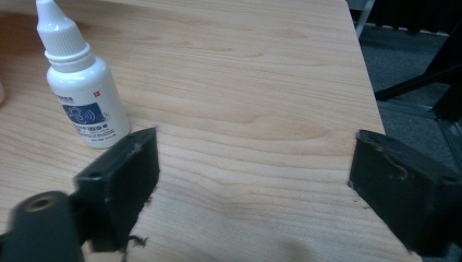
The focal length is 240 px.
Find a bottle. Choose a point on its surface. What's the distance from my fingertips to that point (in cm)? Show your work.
Where the fingertips would meet: pixel (249, 144), depth ≈ 11.2 cm
Bottle: pixel (82, 93), depth ≈ 12.8 cm
Forward = object depth − fingertip depth = 12.8 − 11.2 = 1.6 cm
Right of the fingertips ≈ -8.9 cm
Down from the fingertips ≈ -2.7 cm
Total distance = √(forward² + right² + down²) = √(1.6² + (-8.9)² + (-2.7)²) = 9.4 cm
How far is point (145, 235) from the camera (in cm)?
11.7
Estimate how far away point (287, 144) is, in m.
0.164
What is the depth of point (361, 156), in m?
0.086
